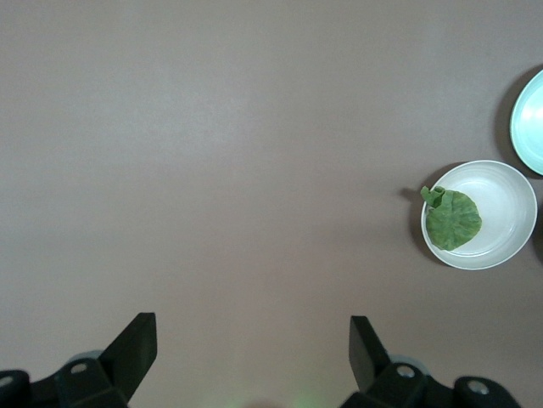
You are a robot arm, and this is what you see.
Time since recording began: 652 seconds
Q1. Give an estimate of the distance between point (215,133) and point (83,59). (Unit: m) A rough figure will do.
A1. around 0.27 meters

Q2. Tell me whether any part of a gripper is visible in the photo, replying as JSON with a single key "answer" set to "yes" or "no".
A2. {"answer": "yes"}

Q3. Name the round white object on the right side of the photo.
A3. a white bowl

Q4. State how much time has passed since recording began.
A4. 652 seconds

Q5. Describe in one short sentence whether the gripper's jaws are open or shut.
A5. The gripper's jaws are wide open.

